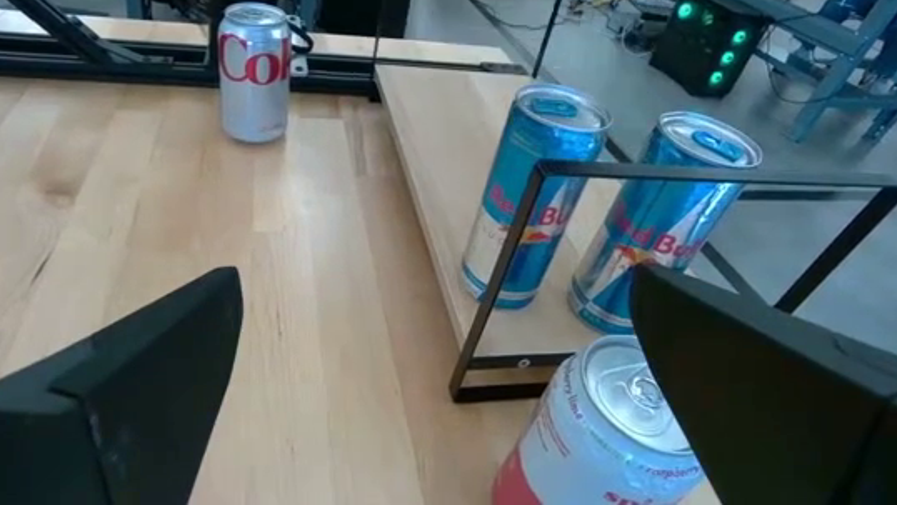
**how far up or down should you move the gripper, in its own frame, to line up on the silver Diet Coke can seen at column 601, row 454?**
10.6 centimetres down

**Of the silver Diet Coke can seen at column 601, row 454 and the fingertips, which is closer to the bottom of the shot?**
the silver Diet Coke can seen at column 601, row 454

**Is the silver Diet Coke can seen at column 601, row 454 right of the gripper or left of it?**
right

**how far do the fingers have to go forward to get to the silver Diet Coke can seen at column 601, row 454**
~6.4 centimetres

